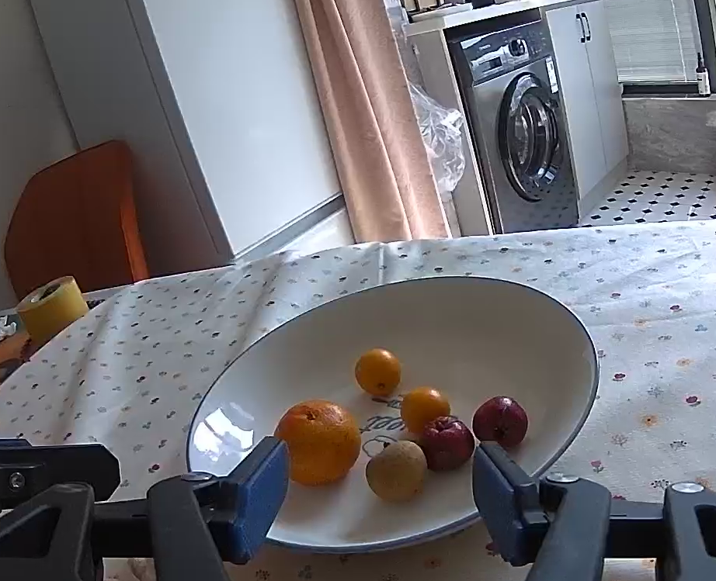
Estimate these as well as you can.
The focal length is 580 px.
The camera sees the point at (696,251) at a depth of three hundred seventy-three millimetres.
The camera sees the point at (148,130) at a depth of one thousand eighty-four millimetres.
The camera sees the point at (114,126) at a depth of one thousand one hundred seventy-one millimetres.
